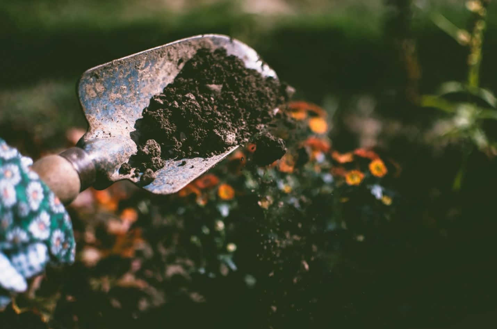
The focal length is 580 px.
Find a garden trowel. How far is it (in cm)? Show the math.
Pixel: (121, 114)
Opposite edges: (54, 189), (226, 36)
Span in pixels = √((226 - 54)² + (189 - 36)²) = 230 px
True span ≈ 18.4 cm
Distance = focal length · true span / span in pixels = 580 · 18.4 / 230 = 46.4 cm
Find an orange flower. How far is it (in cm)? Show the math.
Pixel: (306, 108)
Opposite edges: (288, 104), (325, 112)
Span in pixels = √((325 - 288)² + (112 - 104)²) = 38 px
True span ≈ 3.6 cm
Distance = focal length · true span / span in pixels = 580 · 3.6 / 38 = 54.9 cm
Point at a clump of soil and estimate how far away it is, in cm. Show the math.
Pixel: (209, 113)
Opposite edges: (120, 171), (285, 84)
Span in pixels = √((285 - 120)² + (171 - 84)²) = 187 px
True span ≈ 15.7 cm
Distance = focal length · true span / span in pixels = 580 · 15.7 / 187 = 48.7 cm
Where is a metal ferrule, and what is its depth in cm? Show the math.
Pixel: (81, 165)
Opposite edges: (70, 147), (92, 184)
Span in pixels = √((92 - 70)² + (184 - 147)²) = 43 px
True span ≈ 3.0 cm
Distance = focal length · true span / span in pixels = 580 · 3.0 / 43 = 40.5 cm
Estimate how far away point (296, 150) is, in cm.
50.6
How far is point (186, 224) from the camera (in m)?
0.52
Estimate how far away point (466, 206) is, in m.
0.58
